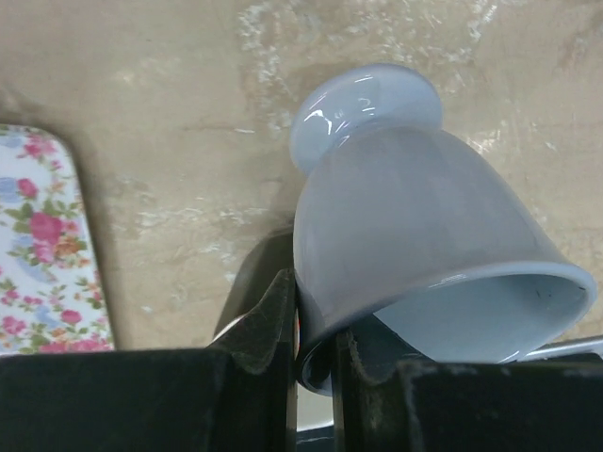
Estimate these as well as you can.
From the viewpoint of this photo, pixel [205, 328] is 33.3 centimeters away.
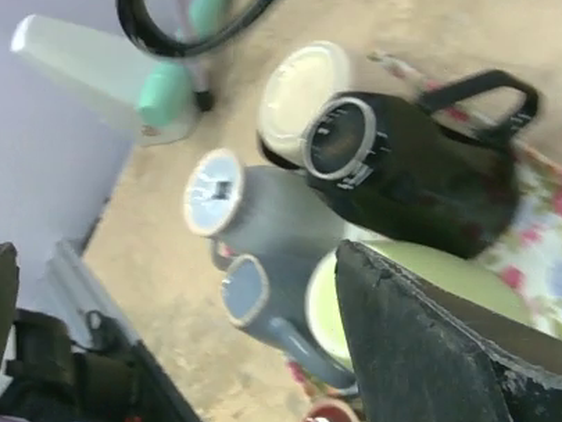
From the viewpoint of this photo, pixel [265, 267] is 38.2 centimeters away.
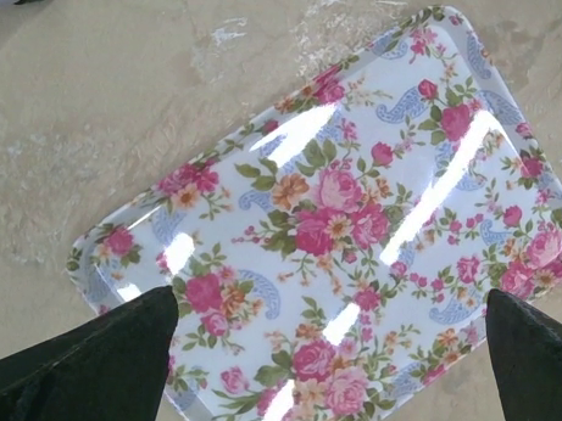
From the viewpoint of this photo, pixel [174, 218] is 34.0 centimeters away.
